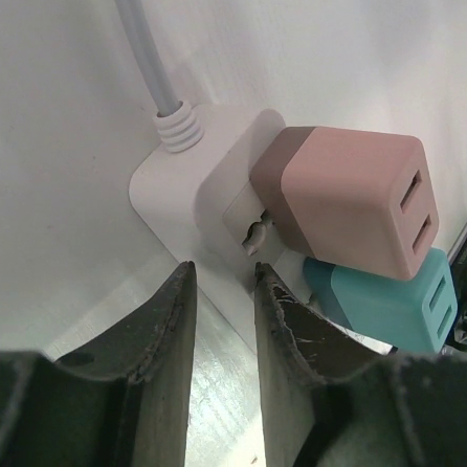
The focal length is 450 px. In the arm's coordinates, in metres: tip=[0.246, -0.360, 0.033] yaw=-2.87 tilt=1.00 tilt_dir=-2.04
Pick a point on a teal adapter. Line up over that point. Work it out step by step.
Teal adapter: at (395, 310)
Going straight down, the gripper lands at: (224, 270)
Offset right in the image ~ 0.035 m
Offset up in the image ~ -0.012 m
Image right, in the arm's axes = (cos(yaw), sin(yaw)) = (cos(-2.87), sin(-2.87)) = (-0.963, -0.268)
Image up, in the arm's axes = (-sin(yaw), cos(yaw)) = (0.268, -0.963)
Move = offset right * image right + offset up * image up = 0.035 * (-0.963, -0.268) + (-0.012) * (0.268, -0.963) = (-0.037, 0.002) m
Target = tip + move = (0.246, -0.360) + (-0.037, 0.002) = (0.209, -0.358) m
Length of the move = sqrt((-0.037)**2 + 0.002**2) = 0.037 m
Lined up before the move (within 0.02 m)? 0.037 >= 0.02, so no
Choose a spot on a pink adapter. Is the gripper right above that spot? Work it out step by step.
Pink adapter: at (339, 179)
Going straight down, the gripper lands at: (224, 270)
Offset right in the image ~ 0.004 m
Offset up in the image ~ 0.034 m
Image right, in the arm's axes = (cos(yaw), sin(yaw)) = (cos(-2.87), sin(-2.87)) = (-0.963, -0.268)
Image up, in the arm's axes = (-sin(yaw), cos(yaw)) = (0.268, -0.963)
Move = offset right * image right + offset up * image up = 0.004 * (-0.963, -0.268) + 0.034 * (0.268, -0.963) = (0.005, -0.034) m
Target = tip + move = (0.246, -0.360) + (0.005, -0.034) = (0.251, -0.394) m
Length of the move = sqrt(0.005**2 + (-0.034)**2) = 0.034 m
Lined up (within 0.02 m)? 0.034 >= 0.02, so no
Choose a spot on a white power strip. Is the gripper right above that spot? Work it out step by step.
White power strip: at (195, 200)
Going straight down, the gripper lands at: (224, 270)
Offset right in the image ~ -0.018 m
Offset up in the image ~ 0.027 m
Image right, in the arm's axes = (cos(yaw), sin(yaw)) = (cos(-2.87), sin(-2.87)) = (-0.963, -0.268)
Image up, in the arm's axes = (-sin(yaw), cos(yaw)) = (0.268, -0.963)
Move = offset right * image right + offset up * image up = -0.018 * (-0.963, -0.268) + 0.027 * (0.268, -0.963) = (0.025, -0.021) m
Target = tip + move = (0.246, -0.360) + (0.025, -0.021) = (0.271, -0.381) m
Length of the move = sqrt(0.025**2 + (-0.021)**2) = 0.033 m
Lined up (within 0.02 m)? 0.033 >= 0.02, so no
